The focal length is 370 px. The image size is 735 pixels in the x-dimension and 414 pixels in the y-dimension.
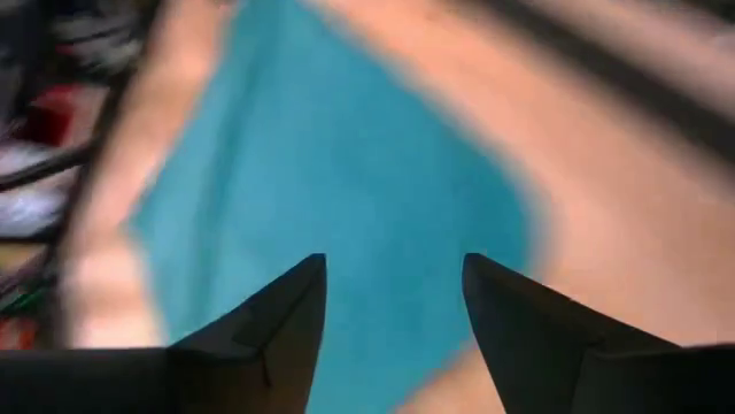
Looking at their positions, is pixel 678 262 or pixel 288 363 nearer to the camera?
pixel 288 363

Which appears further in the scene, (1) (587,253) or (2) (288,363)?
(1) (587,253)

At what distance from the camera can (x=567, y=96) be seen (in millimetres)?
207

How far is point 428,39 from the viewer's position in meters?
0.271

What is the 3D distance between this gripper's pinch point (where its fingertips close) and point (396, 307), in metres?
0.156

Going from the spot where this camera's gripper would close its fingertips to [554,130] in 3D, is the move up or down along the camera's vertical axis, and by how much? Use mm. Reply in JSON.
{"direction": "up", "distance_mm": 63}

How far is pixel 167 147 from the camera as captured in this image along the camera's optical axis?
1.714 ft

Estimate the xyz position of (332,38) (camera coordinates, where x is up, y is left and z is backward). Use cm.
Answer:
(15.3, 2.9, -33.4)

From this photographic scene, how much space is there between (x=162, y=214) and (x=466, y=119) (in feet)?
1.440

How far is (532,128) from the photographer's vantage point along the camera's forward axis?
0.217 meters

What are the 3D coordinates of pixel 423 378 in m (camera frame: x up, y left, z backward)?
(-0.110, -0.038, -0.239)

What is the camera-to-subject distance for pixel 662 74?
0.181m

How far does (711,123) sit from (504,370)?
169 mm

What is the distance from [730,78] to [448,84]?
0.143m

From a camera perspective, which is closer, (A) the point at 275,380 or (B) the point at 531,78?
(A) the point at 275,380

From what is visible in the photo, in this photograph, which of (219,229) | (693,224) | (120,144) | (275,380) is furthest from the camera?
(120,144)

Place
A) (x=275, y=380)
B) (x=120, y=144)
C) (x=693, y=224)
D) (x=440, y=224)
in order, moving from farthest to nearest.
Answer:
(x=120, y=144), (x=440, y=224), (x=693, y=224), (x=275, y=380)

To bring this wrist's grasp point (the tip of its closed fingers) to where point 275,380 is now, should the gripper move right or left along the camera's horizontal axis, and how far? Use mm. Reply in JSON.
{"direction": "left", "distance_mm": 25}

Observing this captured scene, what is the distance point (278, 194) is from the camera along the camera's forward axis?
355mm

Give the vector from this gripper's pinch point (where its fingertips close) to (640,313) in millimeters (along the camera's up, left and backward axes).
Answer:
(-31, -120, -65)

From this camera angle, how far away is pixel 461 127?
24.6cm

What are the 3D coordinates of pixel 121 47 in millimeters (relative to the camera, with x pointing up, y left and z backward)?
(246, 373, -564)

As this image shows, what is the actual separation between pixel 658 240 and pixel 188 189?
18.49 inches

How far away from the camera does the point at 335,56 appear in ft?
1.076

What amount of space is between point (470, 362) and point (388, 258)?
86 mm

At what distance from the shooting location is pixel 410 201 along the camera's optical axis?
26.2cm

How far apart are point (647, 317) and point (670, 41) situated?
0.134 meters
